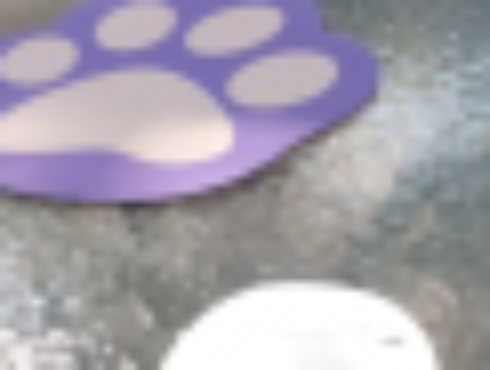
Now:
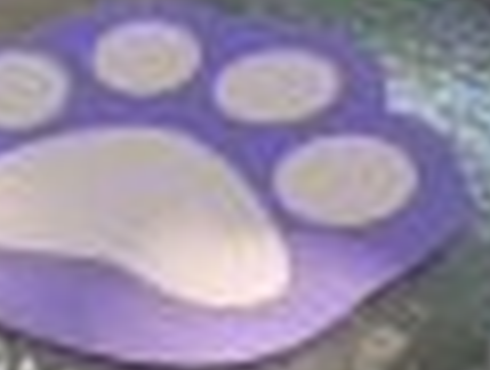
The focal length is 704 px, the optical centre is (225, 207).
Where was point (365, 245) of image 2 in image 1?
[293, 116]
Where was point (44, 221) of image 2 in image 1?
[62, 134]
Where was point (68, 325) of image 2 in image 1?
[80, 188]
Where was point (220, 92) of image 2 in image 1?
[191, 39]
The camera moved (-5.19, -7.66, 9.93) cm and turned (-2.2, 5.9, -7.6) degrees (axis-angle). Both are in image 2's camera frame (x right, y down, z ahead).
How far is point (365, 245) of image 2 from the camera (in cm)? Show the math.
Same point in image 1: (293, 116)
Lens distortion: small
Without the rotation = (293, 116) rotated by (2.2, -5.9, 7.6) degrees = (234, 94)
Shift in y = 94 - 245 = -151 px
Pixels from centre = 94 - 207 = -113 px
Depth = (focal length · move down - pixels from centre · move ahead) / shift = (704 · (-7.66) - (-113) · 9.93) / (-151) = (-5392.64 - (-1122.09)) / (-151) = -4270.55 / (-151) = 28.3 cm
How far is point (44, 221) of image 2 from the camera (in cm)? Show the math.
Same point in image 1: (62, 134)
Lens distortion: too large to triangulate
Estimated depth ≈ 28.0 cm
